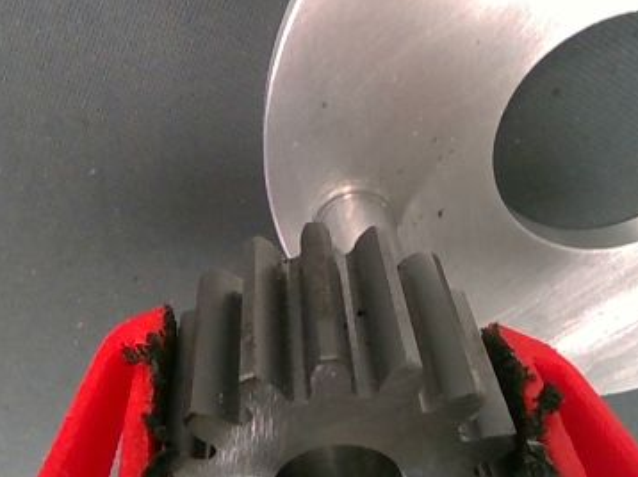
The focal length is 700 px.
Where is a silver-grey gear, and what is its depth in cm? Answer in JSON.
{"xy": [341, 424], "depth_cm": 7.5}
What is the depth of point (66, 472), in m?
0.067
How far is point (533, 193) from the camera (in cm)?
14.0
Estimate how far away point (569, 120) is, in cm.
13.3
